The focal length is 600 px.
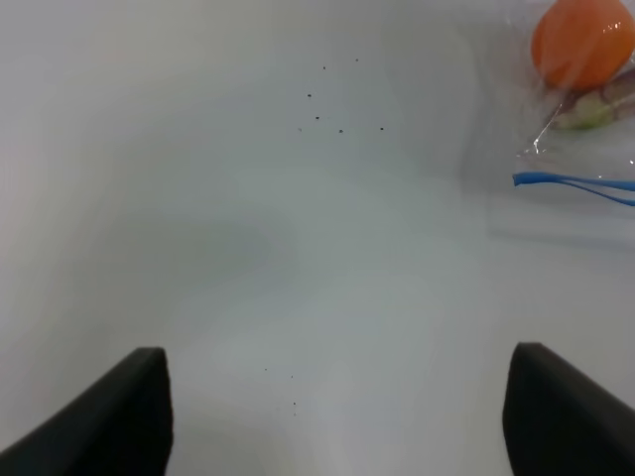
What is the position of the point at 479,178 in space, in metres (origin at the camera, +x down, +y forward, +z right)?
(-0.043, 0.468, 0.126)

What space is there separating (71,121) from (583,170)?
418mm

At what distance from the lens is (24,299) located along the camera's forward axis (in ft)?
1.357

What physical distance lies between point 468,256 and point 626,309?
104mm

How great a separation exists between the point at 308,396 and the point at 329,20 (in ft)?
1.195

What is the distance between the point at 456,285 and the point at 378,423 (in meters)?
0.111

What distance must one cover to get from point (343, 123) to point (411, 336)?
0.200 m

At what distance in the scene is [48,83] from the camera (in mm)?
541

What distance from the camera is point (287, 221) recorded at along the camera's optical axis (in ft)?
1.468

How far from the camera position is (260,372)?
14.85 inches

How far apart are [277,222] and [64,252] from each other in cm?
15.3

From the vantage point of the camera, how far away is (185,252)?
17.07 inches

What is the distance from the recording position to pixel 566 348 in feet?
1.253

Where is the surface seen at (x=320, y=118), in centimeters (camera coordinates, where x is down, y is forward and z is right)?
(-9.8, 50.9, 0.4)

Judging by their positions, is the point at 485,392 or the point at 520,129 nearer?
the point at 485,392

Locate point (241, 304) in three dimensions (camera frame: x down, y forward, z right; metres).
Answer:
(0.047, 0.406, -0.050)

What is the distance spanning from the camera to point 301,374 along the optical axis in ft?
1.232

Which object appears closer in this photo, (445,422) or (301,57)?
(445,422)

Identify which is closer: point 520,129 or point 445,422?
point 445,422

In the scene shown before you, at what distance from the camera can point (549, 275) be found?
41.4cm

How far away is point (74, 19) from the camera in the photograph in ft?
1.913
